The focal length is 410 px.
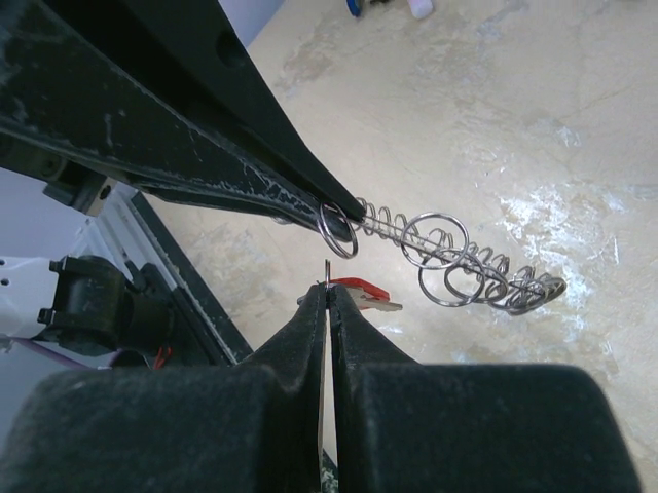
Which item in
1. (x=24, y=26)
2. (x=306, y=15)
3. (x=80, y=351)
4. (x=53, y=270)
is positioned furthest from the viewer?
(x=306, y=15)

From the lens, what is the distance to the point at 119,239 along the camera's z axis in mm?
613

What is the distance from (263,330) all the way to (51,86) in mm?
377

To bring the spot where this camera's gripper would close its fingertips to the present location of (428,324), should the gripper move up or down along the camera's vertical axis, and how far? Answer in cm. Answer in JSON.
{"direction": "down", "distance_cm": 4.6}

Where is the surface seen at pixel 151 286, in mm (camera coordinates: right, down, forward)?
(-240, 44, 523)

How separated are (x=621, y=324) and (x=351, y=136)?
1.043ft

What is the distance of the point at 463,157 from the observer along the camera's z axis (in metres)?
0.39

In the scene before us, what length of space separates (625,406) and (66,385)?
329 millimetres

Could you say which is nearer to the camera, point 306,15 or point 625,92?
point 625,92

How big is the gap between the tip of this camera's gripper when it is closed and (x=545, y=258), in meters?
0.24

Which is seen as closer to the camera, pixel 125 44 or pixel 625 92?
pixel 125 44

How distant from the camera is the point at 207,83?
9.6 centimetres

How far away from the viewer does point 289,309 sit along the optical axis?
423mm

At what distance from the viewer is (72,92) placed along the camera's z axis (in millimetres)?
75

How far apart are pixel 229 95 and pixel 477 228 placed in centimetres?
29.6

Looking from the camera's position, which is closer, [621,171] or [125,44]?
[125,44]

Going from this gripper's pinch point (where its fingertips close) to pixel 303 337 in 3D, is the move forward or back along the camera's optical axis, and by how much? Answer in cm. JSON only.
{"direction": "back", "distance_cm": 5.5}

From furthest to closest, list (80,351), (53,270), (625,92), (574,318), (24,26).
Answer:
1. (80,351)
2. (53,270)
3. (625,92)
4. (574,318)
5. (24,26)

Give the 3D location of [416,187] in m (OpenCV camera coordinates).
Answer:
(0.080, -0.064, 0.399)

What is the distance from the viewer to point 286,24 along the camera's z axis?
0.60 m

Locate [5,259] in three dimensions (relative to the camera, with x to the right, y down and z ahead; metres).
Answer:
(-0.280, 0.006, 0.338)

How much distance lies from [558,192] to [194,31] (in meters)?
0.33

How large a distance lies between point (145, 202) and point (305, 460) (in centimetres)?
63.8

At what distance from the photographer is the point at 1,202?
56.9 centimetres

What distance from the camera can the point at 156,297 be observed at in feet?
1.67

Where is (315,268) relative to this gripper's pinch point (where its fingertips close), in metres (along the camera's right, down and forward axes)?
(-0.020, 0.002, 0.274)

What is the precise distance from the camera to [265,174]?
0.399 feet
